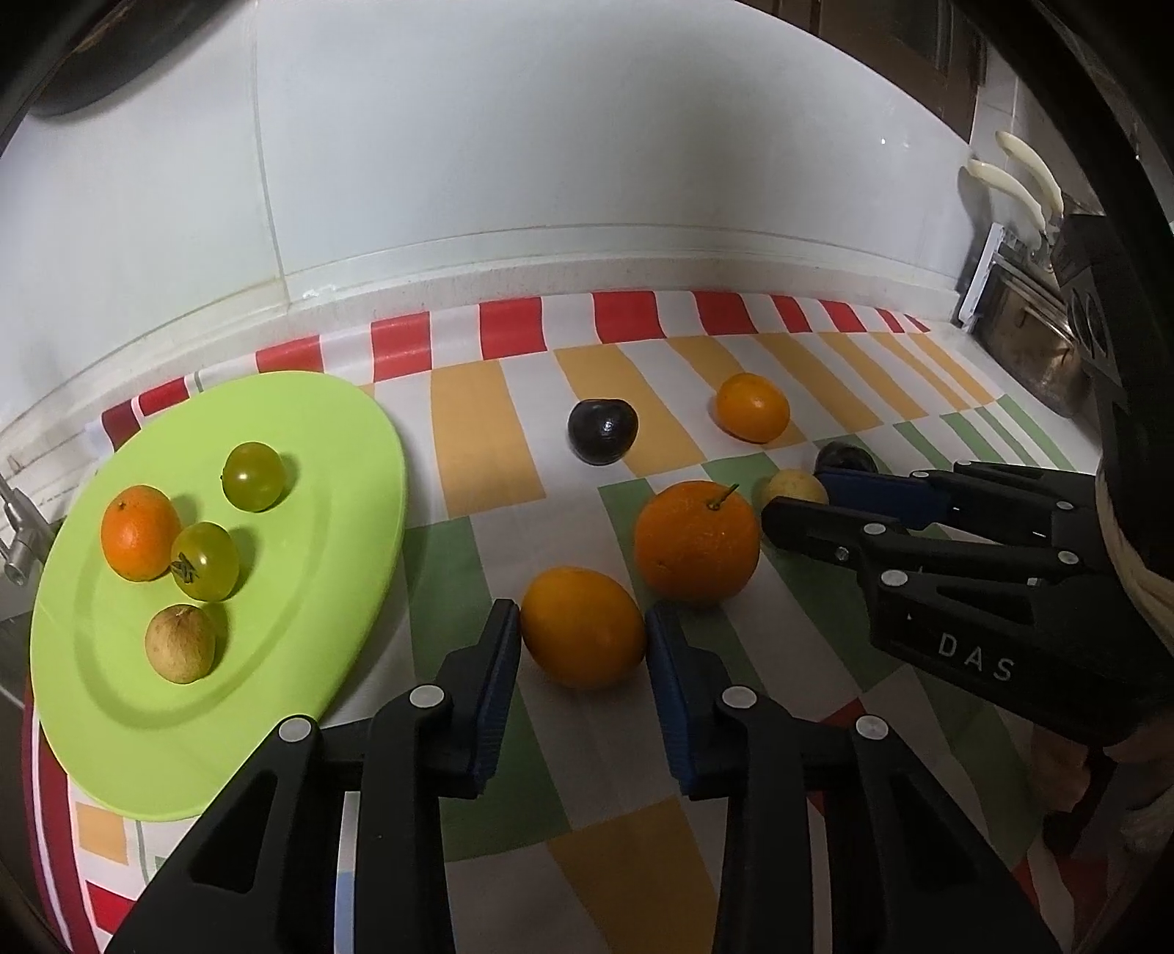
Question: Give your best guess for how wide the big orange at pixel 696,540 is. [millimeters] Number only.
Answer: 38

Question: Who's closer to the camera, the big orange at pixel 696,540 or the striped cloth at pixel 477,442?
Answer: big orange

Question: Depth to the green plate at pixel 307,411, please. [millimeters] Number only.
Answer: 180

